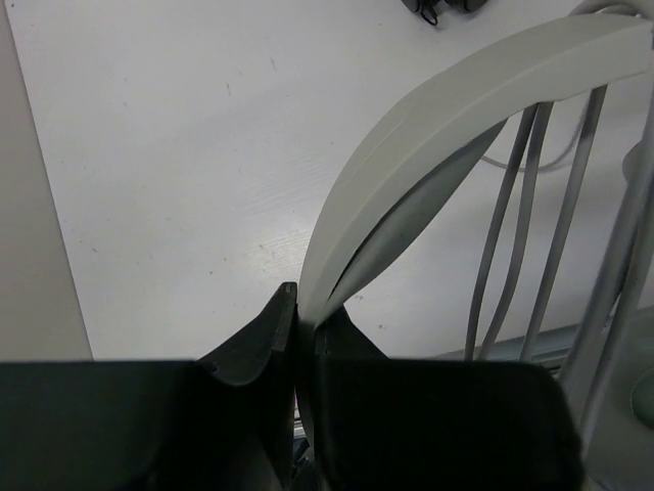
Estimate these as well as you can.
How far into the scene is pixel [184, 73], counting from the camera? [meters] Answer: 0.513 m
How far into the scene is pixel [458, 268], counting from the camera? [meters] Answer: 0.432 m
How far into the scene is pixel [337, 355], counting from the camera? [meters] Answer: 0.081 m
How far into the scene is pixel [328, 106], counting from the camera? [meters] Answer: 0.466 m
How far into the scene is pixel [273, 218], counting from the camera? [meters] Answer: 0.485 m
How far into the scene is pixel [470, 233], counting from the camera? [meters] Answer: 0.429 m
